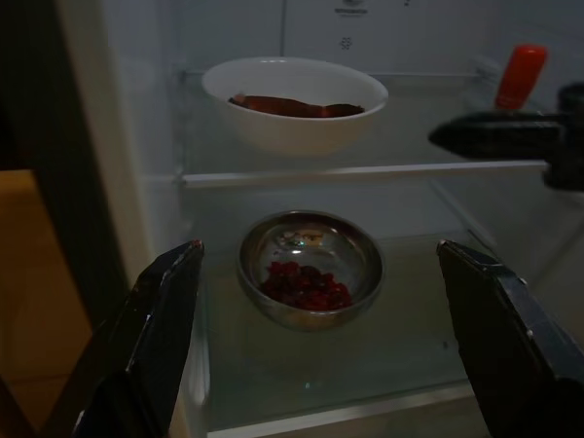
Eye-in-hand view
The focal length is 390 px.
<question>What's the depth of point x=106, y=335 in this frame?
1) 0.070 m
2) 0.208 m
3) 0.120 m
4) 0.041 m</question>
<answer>1)</answer>
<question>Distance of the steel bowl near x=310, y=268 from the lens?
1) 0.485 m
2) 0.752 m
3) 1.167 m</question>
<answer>1)</answer>
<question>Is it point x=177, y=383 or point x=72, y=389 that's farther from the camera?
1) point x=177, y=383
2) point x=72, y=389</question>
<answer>1)</answer>
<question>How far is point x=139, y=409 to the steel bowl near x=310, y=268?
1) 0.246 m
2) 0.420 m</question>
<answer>2)</answer>
